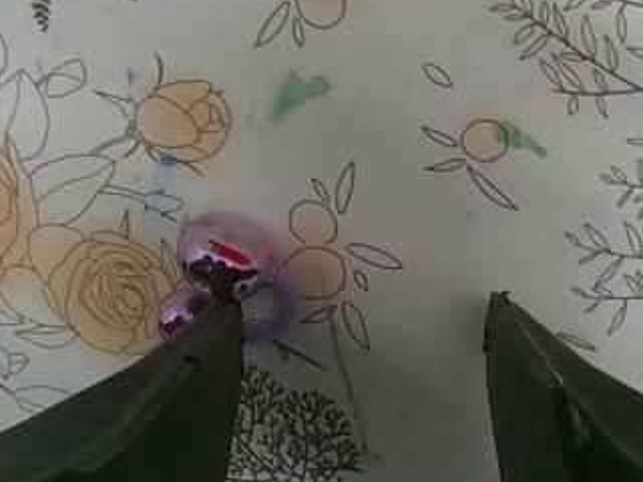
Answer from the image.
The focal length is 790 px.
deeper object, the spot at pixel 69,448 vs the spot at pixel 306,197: The spot at pixel 306,197
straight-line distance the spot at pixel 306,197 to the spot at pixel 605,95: 0.058 m
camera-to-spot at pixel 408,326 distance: 0.155 m
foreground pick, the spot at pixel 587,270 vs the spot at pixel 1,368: The spot at pixel 587,270
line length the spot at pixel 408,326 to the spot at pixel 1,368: 0.090 m
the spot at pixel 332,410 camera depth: 0.163 m
